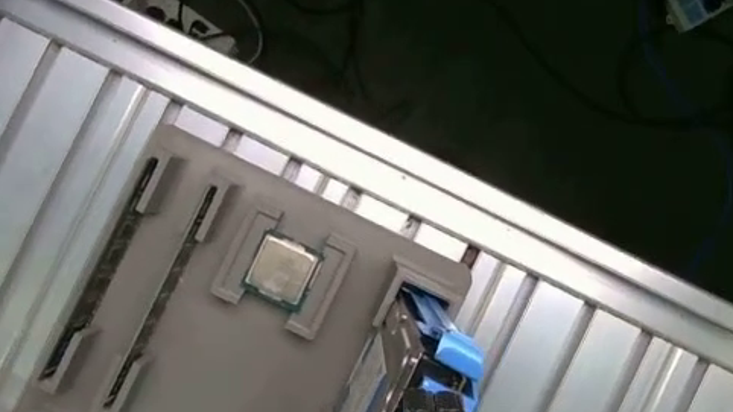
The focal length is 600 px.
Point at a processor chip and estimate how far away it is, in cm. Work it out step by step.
Location: (282, 271)
Endpoints: (270, 298), (295, 242)
Span in the image = sqrt((295 - 270)^2 + (298 - 242)^2) = 61 px
Actual span ≈ 3.5 cm
Distance = focal length * actual span / span in the image = 600 * 3.5 / 61 = 34.4 cm
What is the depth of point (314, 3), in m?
1.207
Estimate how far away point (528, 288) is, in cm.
36.9
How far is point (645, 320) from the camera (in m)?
0.370
